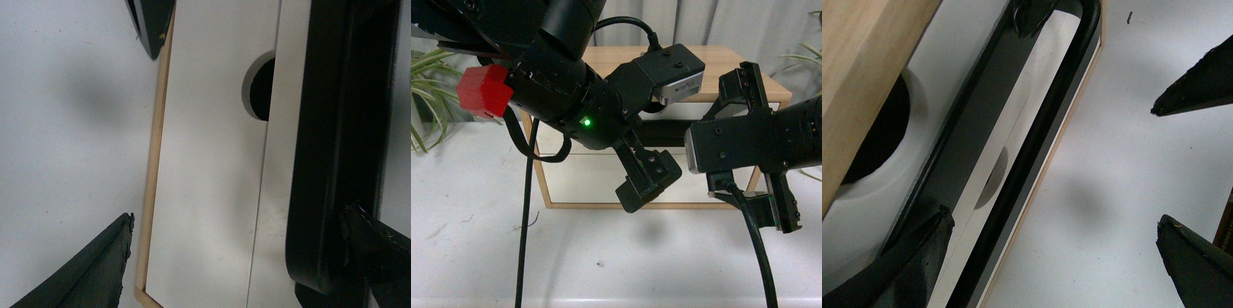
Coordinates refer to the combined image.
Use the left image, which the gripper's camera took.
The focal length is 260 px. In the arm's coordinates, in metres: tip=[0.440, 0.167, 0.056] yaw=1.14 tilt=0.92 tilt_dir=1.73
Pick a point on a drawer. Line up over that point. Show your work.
Drawer: pixel (283, 160)
Going straight down, the gripper lands at: (82, 176)
Offset right in the image: about 0.046 m
Offset up in the image: about 0.019 m
Image right, in the arm's axes = (cos(yaw), sin(yaw)) = (cos(1.14), sin(1.14)) = (0.418, 0.909)
Image up, in the arm's axes = (-sin(yaw), cos(yaw)) = (-0.909, 0.418)
Move = offset right * image right + offset up * image up = 0.046 * (0.418, 0.909) + 0.019 * (-0.909, 0.418) = (0.002, 0.050) m
New position = tip + move = (0.440, 0.167) + (0.002, 0.050) = (0.442, 0.217) m
Length of the move = sqrt(0.002^2 + 0.050^2) = 0.050 m
Lined up before moving (within 0.02 m)? 0.050 >= 0.02, so no
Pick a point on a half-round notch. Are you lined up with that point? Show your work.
Half-round notch: pixel (260, 86)
Going straight down, the gripper lands at: (82, 176)
Offset right in the image: about 0.058 m
Offset up in the image: about 0.062 m
Image right, in the arm's axes = (cos(yaw), sin(yaw)) = (cos(1.14), sin(1.14)) = (0.418, 0.909)
Image up, in the arm's axes = (-sin(yaw), cos(yaw)) = (-0.909, 0.418)
Move = offset right * image right + offset up * image up = 0.058 * (0.418, 0.909) + 0.062 * (-0.909, 0.418) = (-0.032, 0.079) m
New position = tip + move = (0.440, 0.167) + (-0.032, 0.079) = (0.408, 0.246) m
Length of the move = sqrt((-0.032)^2 + 0.079^2) = 0.085 m
Lined up (within 0.02 m)? 0.085 >= 0.02, so no
